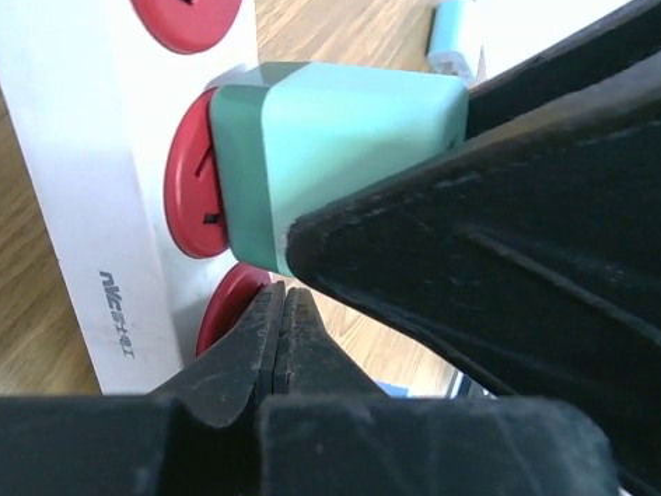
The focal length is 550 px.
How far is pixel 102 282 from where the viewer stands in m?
0.117

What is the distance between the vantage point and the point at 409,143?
0.310 ft

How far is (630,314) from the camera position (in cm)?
7.6

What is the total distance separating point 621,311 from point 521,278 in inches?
0.54

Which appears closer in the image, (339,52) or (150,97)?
(150,97)

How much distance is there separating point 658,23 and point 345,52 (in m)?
0.215

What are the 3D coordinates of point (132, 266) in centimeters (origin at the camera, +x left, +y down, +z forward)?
(4.0, 0.4, 11.0)

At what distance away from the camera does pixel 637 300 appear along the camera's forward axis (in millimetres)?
76

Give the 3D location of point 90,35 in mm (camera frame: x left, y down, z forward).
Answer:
(38, -34, 84)

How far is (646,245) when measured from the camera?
7.2 cm

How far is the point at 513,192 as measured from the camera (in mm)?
77

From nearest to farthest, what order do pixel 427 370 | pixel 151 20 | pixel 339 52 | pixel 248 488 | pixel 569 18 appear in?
pixel 248 488 → pixel 151 20 → pixel 339 52 → pixel 427 370 → pixel 569 18

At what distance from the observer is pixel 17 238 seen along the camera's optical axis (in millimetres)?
145

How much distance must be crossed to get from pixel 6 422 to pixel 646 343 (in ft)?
0.261

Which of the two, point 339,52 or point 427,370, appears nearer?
point 339,52

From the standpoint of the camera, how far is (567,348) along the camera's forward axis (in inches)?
3.39

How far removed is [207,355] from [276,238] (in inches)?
1.11

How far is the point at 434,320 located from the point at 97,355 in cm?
8.6

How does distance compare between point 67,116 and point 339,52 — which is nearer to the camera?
point 67,116

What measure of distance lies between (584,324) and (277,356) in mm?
49

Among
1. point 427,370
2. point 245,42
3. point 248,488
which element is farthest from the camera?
point 427,370

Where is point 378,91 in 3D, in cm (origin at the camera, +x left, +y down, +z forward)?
(-0.8, -2.7, 9.6)

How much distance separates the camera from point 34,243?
14.9cm
